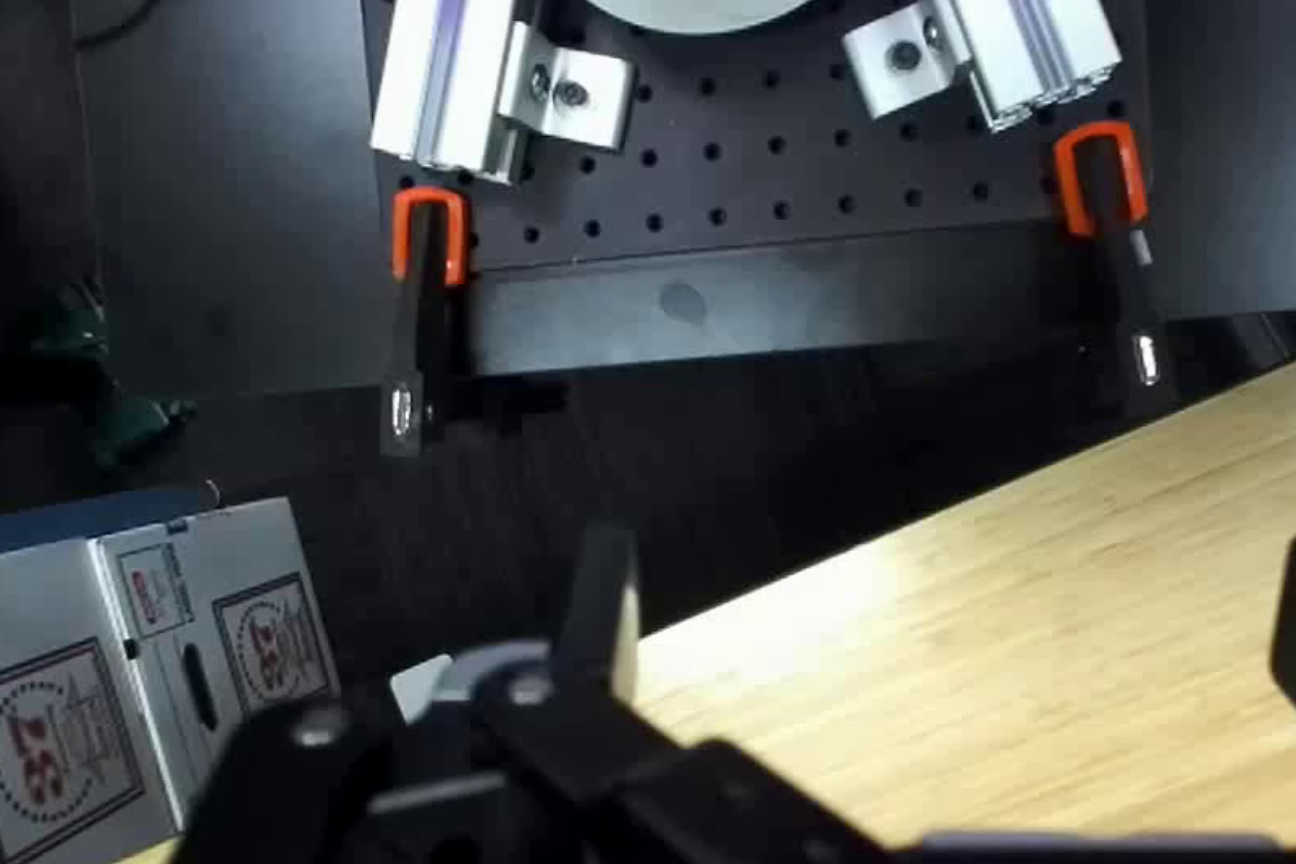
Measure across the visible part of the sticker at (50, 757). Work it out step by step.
Actual size ≈ 14.4 cm
Endpoints: (19, 663), (76, 833)
Apparent size = √((76 - 19)² + (833 - 663)²) = 179 px
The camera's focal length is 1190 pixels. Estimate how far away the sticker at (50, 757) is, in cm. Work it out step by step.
Distance from the camera = focal length · actual size / apparent size = 1190 · 14.4 / 179 = 95.7 cm
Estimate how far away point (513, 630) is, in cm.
135.3
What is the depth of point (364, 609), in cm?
138.5
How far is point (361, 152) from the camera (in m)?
0.517
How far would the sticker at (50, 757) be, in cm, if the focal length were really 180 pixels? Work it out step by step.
Distance from the camera = focal length · actual size / apparent size = 180 · 14.4 / 179 = 14.5 cm
